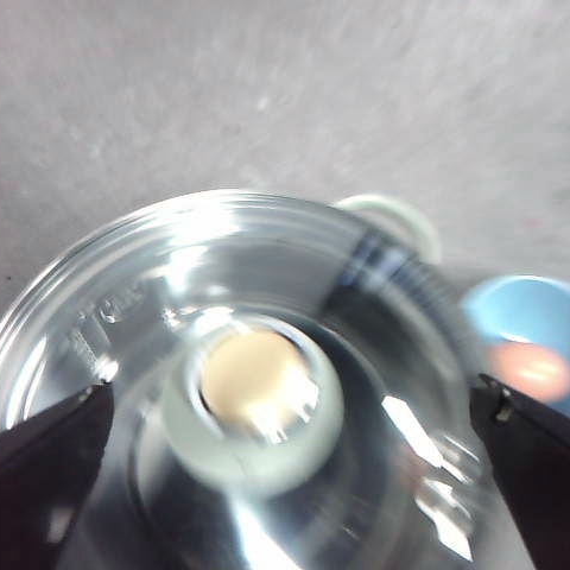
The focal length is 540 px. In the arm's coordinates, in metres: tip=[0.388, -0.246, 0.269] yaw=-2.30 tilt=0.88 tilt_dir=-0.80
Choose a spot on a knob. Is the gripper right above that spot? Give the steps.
Knob: at (254, 409)
Where the gripper would land: (278, 467)
Gap right in the image ≈ -0.009 m
Gap up in the image ≈ 0.015 m
Image right, in the arm's axes = (cos(yaw), sin(yaw)) = (cos(-2.30), sin(-2.30)) = (-0.666, -0.746)
Image up, in the arm's axes = (-sin(yaw), cos(yaw)) = (0.746, -0.666)
Move = gap right × image right + gap up × image up = -0.009 × (-0.666, -0.746) + 0.015 × (0.746, -0.666) = (0.017, -0.003) m
Target = tip + move = (0.388, -0.246) + (0.017, -0.003) = (0.405, -0.249) m
Distance to move = √(0.017² + (-0.003)²) = 0.017 m
Lined up (within 0.02 m)? 0.017 < 0.02, so yes
